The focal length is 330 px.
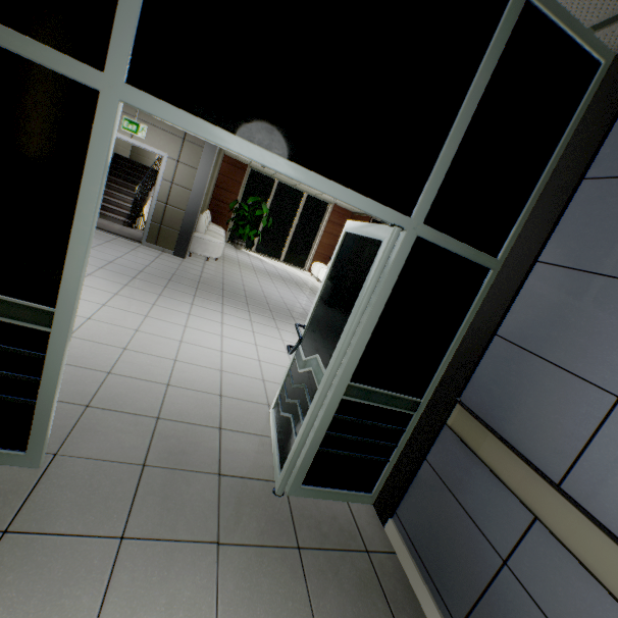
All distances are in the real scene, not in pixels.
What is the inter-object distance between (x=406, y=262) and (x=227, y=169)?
13.2 metres

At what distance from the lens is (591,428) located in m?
1.46

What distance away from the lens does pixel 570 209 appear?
6.08ft

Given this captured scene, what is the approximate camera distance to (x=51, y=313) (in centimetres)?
161

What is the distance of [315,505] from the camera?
234 cm

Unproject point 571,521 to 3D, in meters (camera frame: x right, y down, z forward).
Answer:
(1.11, 0.90, 1.37)

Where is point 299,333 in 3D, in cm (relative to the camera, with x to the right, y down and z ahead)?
(-9, 21, 272)

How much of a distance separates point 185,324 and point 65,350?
110 inches

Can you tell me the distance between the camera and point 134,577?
4.96 feet

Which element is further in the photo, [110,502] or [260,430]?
[260,430]

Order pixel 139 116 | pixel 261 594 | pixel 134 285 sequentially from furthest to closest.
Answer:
pixel 139 116
pixel 134 285
pixel 261 594

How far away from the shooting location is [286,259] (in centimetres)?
1530

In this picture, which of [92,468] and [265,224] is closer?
[92,468]

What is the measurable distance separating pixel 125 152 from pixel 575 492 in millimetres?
14606

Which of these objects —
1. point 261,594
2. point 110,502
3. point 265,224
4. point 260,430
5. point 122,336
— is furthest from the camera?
point 265,224

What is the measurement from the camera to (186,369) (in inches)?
134

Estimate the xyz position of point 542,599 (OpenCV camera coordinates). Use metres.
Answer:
(1.03, 1.29, 1.43)

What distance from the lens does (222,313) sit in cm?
546

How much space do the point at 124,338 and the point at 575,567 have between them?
3.87 meters

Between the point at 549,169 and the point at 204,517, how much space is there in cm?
295

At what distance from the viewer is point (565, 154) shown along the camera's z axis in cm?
196

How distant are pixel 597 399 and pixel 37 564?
103 inches

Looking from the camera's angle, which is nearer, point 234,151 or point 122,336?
point 234,151
